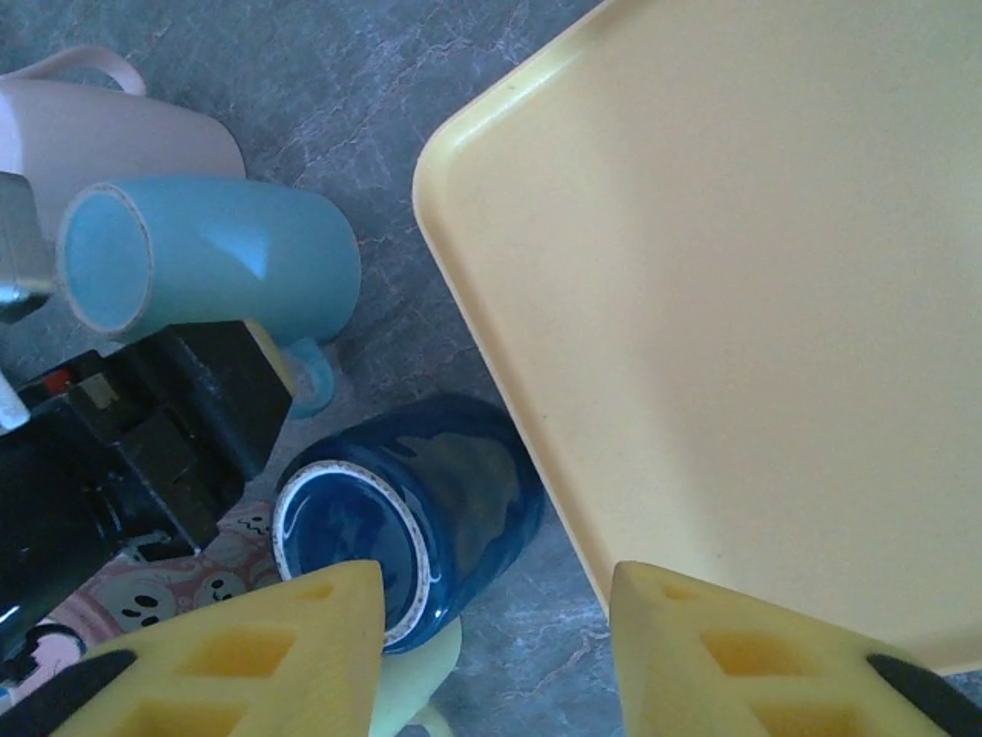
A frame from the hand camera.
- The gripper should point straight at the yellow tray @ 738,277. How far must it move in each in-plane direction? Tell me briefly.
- That's 9.1 cm right and 0.2 cm up.
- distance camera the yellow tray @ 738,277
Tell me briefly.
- Somewhere near 22.7 cm.
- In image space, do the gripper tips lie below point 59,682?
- No.
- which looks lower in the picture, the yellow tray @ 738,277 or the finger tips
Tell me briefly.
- The finger tips are lower in the picture.
